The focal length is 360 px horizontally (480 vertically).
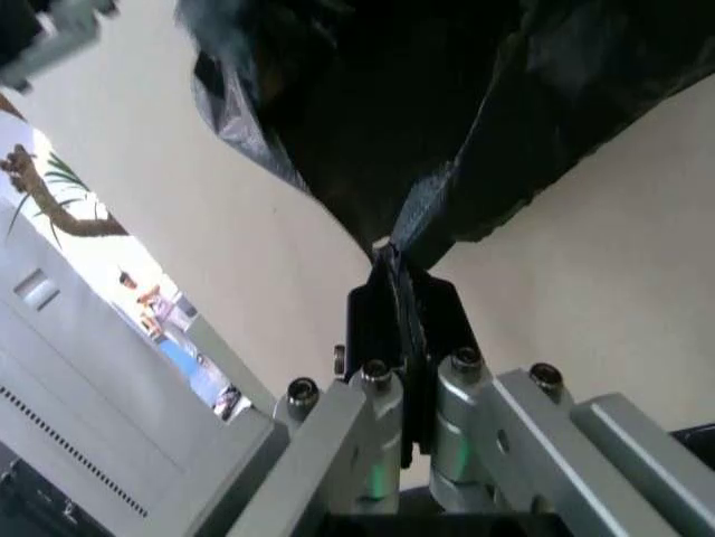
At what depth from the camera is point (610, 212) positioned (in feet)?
1.057

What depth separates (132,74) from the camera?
44.3 centimetres

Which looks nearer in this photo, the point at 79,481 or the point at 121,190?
the point at 121,190

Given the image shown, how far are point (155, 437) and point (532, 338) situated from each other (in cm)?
108.6

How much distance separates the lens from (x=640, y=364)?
0.381m

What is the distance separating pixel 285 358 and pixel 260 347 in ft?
0.158

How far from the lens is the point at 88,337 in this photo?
1.017m

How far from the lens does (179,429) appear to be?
1125 mm

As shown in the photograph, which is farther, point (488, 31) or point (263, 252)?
point (263, 252)

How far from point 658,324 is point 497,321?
0.150m

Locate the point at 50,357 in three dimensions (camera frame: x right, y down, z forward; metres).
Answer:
(-0.807, 0.174, 0.958)

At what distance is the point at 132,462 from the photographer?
1036 mm

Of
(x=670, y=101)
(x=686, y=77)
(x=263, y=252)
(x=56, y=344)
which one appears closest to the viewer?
(x=686, y=77)

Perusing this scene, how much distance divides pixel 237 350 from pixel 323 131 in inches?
18.16

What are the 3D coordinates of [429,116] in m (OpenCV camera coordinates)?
(0.056, -0.085, 0.269)

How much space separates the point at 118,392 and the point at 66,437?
0.140 m

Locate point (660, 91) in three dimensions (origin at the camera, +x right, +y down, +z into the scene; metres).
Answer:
(0.187, -0.082, 0.218)

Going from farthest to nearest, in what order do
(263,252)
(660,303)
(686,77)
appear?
(263,252), (660,303), (686,77)

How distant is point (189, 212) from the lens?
529mm

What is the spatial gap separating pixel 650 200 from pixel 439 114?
19.9 centimetres

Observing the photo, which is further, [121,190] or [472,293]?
[121,190]

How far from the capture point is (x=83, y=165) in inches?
21.86

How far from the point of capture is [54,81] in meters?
0.493
